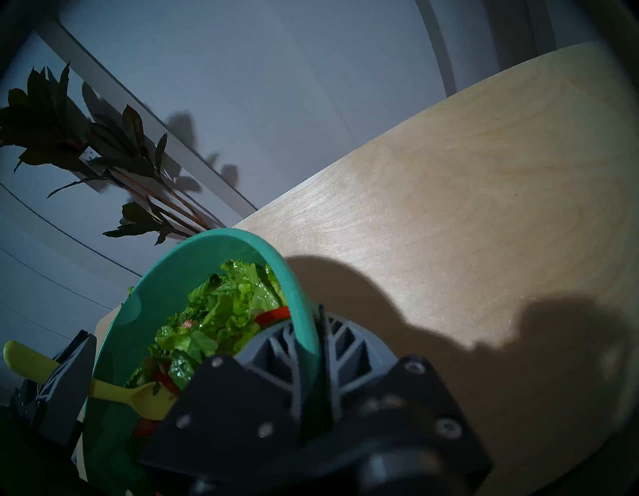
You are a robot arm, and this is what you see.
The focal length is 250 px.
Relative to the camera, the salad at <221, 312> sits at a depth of 5.7 inches.
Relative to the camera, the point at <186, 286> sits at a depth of 7.7 inches.
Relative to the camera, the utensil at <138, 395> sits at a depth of 5.8 inches.
